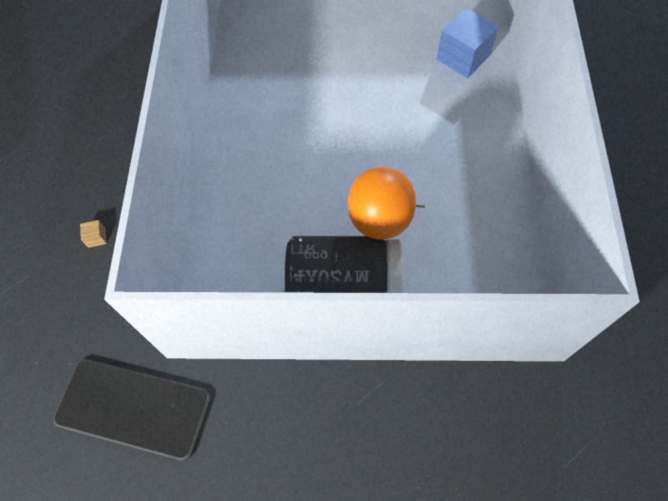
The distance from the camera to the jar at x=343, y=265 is 55 cm.
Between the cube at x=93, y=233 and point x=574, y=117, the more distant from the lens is the cube at x=93, y=233.
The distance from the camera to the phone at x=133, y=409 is 57 cm.
